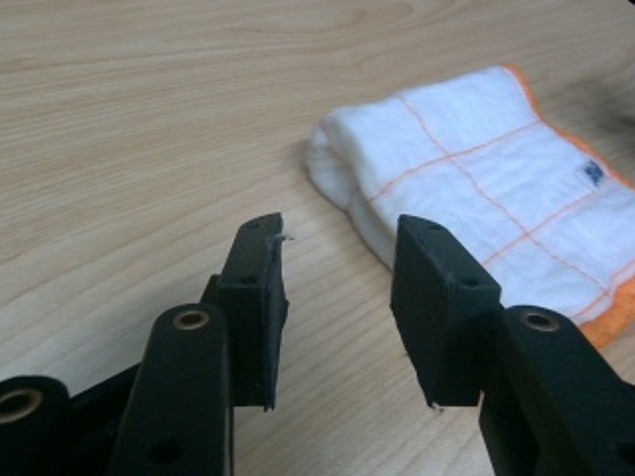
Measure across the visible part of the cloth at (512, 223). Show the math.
True size ≈ 12.6 cm
Endpoints: (382, 102), (622, 327)
Size in the image = √((622 − 382)² + (327 − 102)²) = 329 px
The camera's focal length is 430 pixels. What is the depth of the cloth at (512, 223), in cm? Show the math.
Depth = focal length × true size / size in the image = 430 × 12.6 / 329 = 16.5 cm
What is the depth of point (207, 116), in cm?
19.3
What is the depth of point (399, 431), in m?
0.135
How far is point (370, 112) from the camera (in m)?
0.174
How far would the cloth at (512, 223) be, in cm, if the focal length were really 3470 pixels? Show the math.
Depth = focal length × true size / size in the image = 3470 × 12.6 / 329 = 132.9 cm
